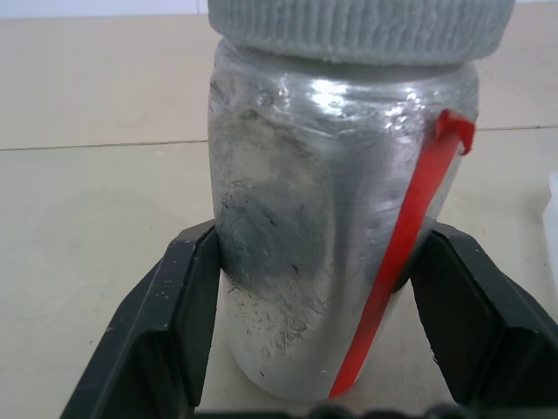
**Question:** how far away is the point at <314, 203> from the camera in this shot
[metres]
**Answer:** 0.063 m.

**Question:** how far away is the point at <252, 142> from the camera in this shot
[metres]
**Answer:** 0.063 m.

**Question:** how far away is the point at <436, 230> from the camera in this shot
[metres]
**Answer:** 0.078 m.

